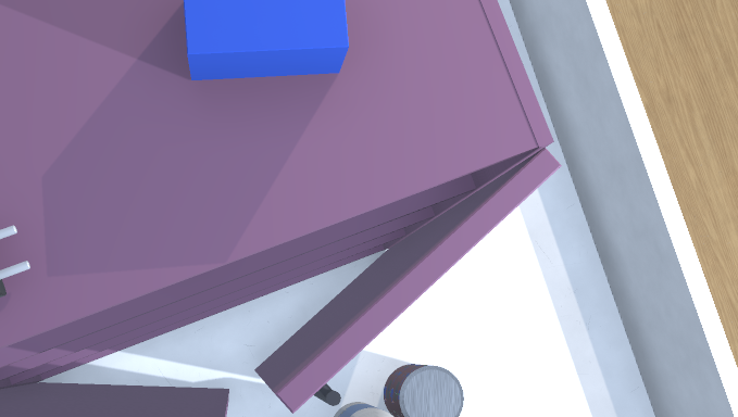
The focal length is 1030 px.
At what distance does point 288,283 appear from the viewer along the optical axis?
1.139 m

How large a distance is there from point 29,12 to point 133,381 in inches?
25.38

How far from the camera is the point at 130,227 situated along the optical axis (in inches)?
21.01

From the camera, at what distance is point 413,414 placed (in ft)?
3.362

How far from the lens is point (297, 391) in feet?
1.749

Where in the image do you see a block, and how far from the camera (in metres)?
(264, 20), 0.506 metres

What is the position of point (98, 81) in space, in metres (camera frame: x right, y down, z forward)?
(-0.141, -0.066, 0.542)

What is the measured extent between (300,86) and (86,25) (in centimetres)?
11.6

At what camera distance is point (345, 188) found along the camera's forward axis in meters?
0.551

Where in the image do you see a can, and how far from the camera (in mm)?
[424, 396], 1028 mm

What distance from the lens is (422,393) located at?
1029 millimetres

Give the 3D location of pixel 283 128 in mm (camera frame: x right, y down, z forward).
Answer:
(-46, -42, 551)

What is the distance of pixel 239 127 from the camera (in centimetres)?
54.8

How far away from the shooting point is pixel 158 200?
53.7 centimetres
